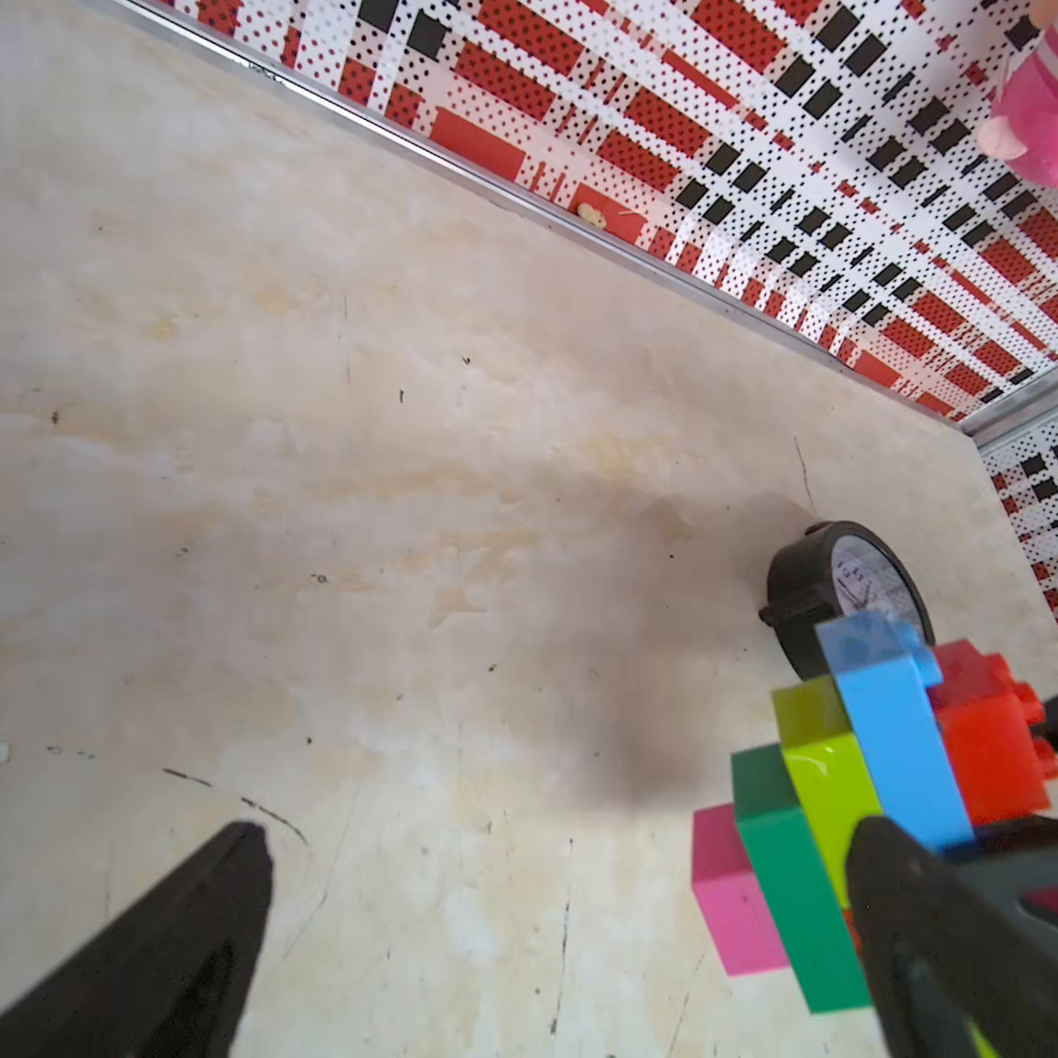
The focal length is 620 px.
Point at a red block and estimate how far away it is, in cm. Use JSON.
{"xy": [987, 708], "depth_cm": 15.4}
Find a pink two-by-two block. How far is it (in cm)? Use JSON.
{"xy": [725, 884], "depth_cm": 18.4}
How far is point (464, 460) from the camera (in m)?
0.30
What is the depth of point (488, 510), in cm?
29.5
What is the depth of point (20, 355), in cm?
21.3
